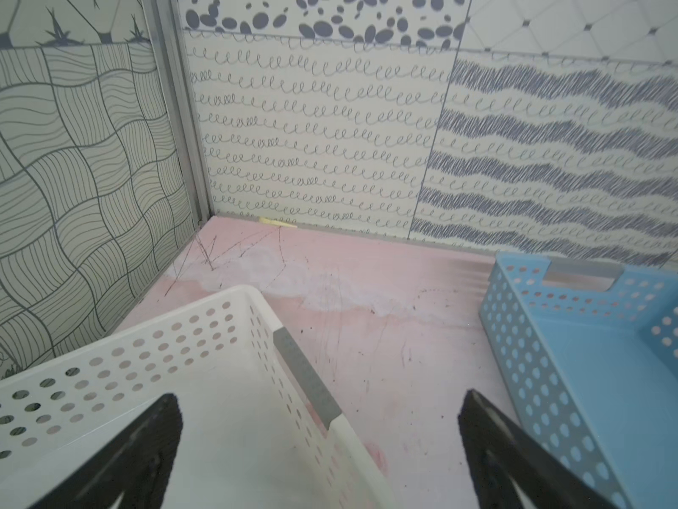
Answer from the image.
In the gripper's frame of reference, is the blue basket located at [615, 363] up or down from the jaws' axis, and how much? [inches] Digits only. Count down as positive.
+6.5
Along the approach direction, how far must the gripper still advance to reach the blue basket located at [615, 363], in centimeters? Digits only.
16.8
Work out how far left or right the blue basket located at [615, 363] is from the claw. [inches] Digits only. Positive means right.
+13.1
